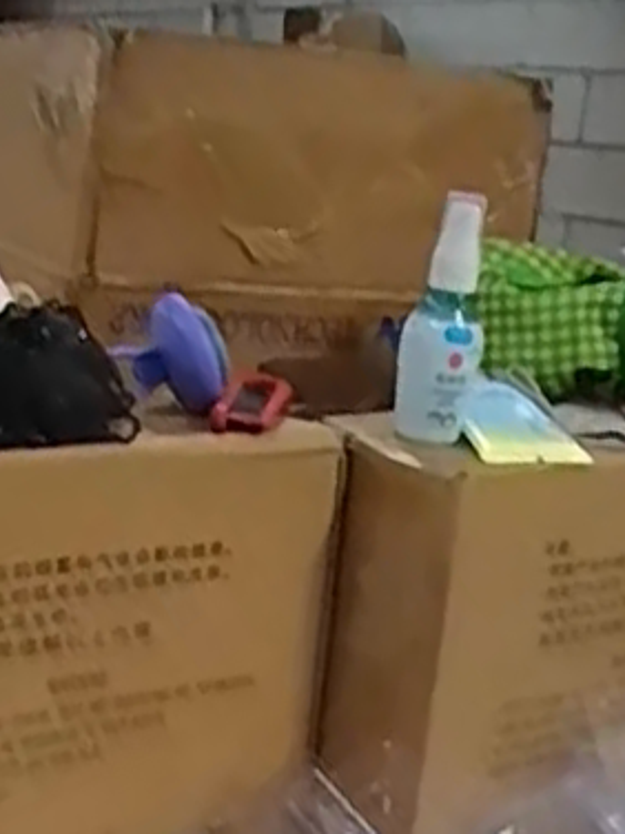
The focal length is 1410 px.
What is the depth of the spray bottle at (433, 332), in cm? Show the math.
Edges: (467, 192), (425, 442)
Actual size ≈ 12.4 cm
Size in the image = √((467 - 425)² + (442 - 192)²) = 254 px
Depth = focal length × actual size / size in the image = 1410 × 12.4 / 254 = 68.8 cm
